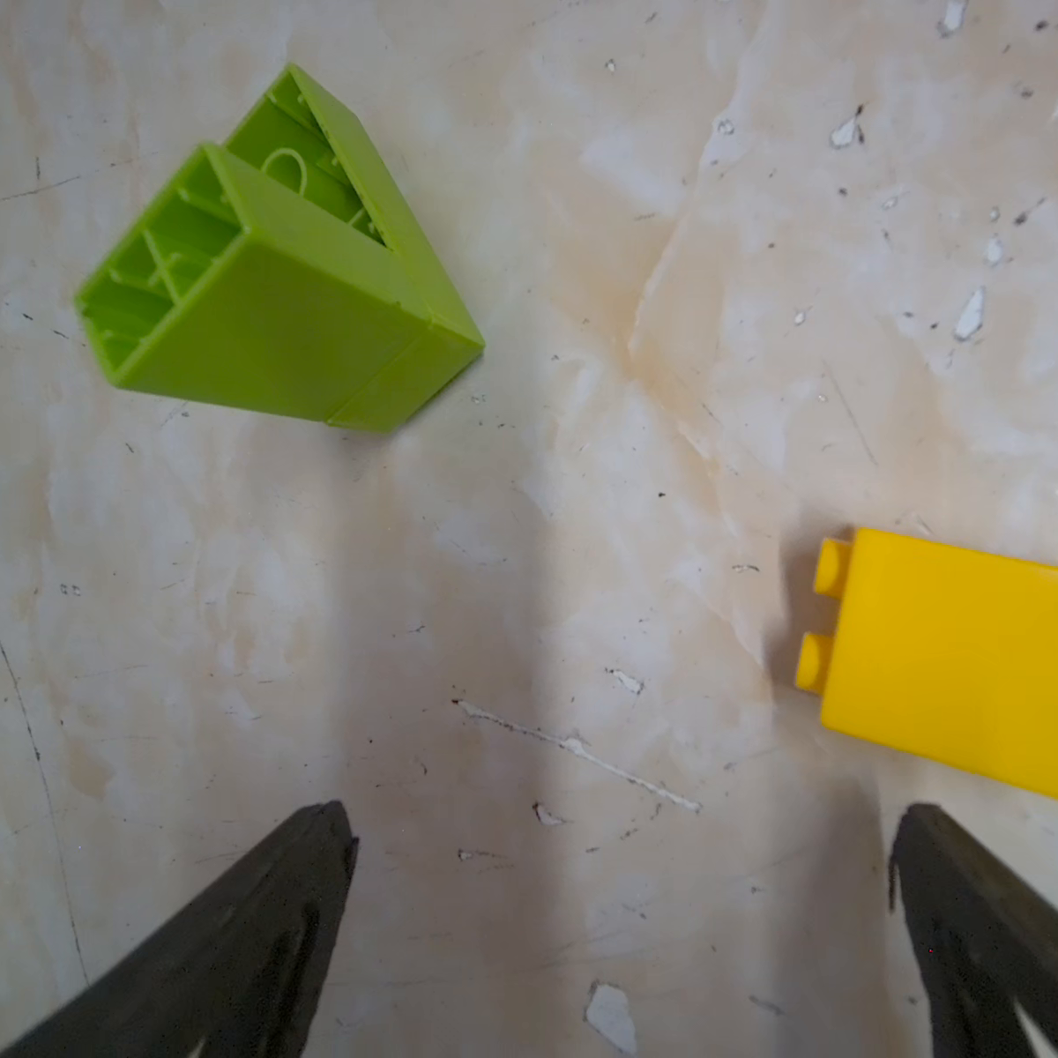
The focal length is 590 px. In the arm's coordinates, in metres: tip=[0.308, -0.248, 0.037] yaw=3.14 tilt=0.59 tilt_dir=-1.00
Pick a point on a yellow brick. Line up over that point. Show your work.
Yellow brick: at (966, 659)
Going straight down, the gripper lands at: (655, 771)
Offset right in the picture ≈ 0.053 m
Offset up in the picture ≈ 0.029 m
Picture right, in the arm's axes = (cos(yaw), sin(yaw)) = (cos(3.14), sin(3.14)) = (-1.000, 0.002)
Picture up, in the arm's axes = (-sin(yaw), cos(yaw)) = (-0.002, -1.000)
Move = offset right × picture right + offset up × picture up = 0.053 × (-1.000, 0.002) + 0.029 × (-0.002, -1.000) = (-0.053, -0.029) m
Goal = tip + move = (0.308, -0.248) + (-0.053, -0.029) = (0.255, -0.277) m
Length of the move = √((-0.053)² + (-0.029)²) = 0.060 m
Lined up already (within 0.02 m)? 0.060 ≥ 0.02, so no
